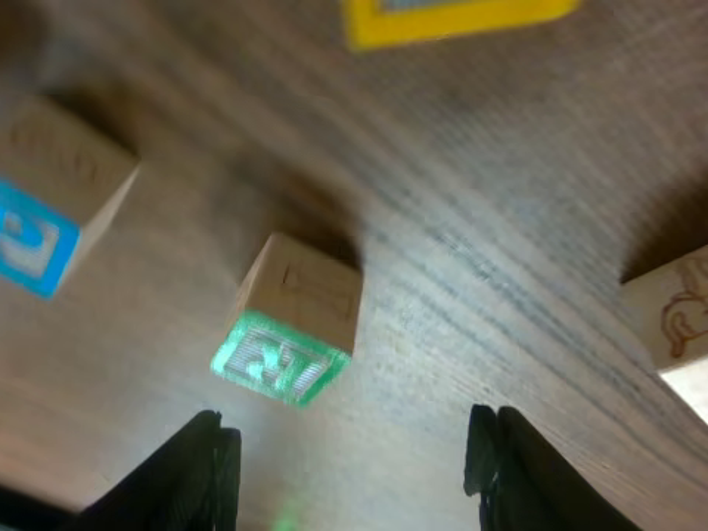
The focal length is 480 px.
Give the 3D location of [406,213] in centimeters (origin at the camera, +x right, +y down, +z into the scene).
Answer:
(1.4, -1.4, 12.8)

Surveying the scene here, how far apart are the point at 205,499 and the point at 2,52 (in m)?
0.11

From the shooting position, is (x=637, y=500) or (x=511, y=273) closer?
(x=511, y=273)

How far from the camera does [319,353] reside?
120 millimetres

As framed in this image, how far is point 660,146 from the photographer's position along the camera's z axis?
4.36 inches

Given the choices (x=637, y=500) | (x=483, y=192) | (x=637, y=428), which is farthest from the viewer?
(x=637, y=500)

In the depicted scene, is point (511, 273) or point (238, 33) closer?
point (238, 33)

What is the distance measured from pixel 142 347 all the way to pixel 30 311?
43 millimetres

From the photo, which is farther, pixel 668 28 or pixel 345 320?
pixel 345 320

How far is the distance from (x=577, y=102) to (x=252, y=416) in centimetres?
16.7

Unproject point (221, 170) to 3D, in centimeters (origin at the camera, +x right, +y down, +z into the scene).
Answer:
(-3.5, -2.5, 12.5)

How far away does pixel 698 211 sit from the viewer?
0.394ft

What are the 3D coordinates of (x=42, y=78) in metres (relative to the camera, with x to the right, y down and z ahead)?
(-0.076, -0.046, 0.112)

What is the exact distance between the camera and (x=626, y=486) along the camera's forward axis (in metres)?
0.21

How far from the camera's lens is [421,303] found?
0.15 m

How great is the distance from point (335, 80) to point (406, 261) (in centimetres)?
5.5

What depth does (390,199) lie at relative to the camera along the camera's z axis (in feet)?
0.41

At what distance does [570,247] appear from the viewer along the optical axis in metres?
0.13

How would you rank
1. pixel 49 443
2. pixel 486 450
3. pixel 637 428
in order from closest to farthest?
pixel 486 450 < pixel 637 428 < pixel 49 443

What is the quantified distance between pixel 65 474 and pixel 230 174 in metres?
0.24

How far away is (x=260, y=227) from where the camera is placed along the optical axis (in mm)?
136

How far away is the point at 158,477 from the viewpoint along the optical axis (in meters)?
0.06

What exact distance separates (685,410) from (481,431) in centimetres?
13.1
